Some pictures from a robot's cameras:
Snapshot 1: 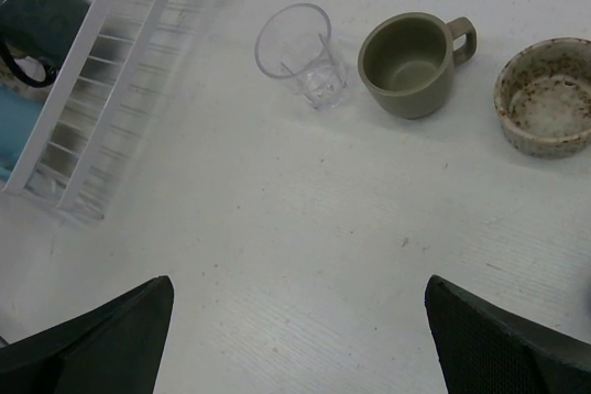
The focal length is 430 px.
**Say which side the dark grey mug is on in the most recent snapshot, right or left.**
left

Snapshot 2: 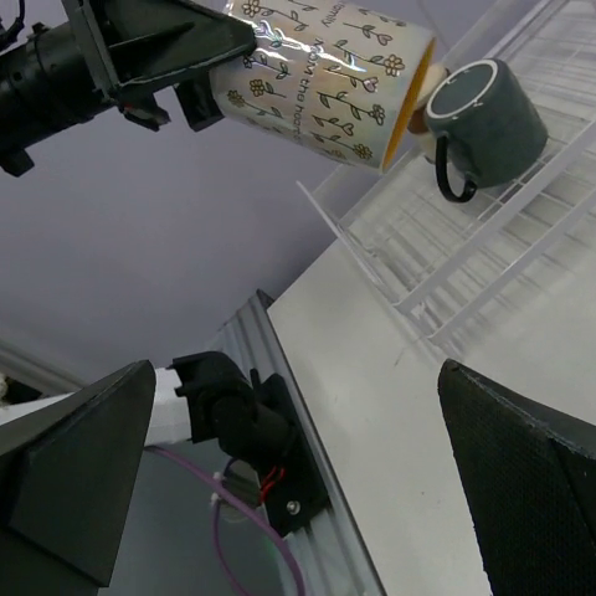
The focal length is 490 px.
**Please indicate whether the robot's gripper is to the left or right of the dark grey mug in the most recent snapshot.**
left

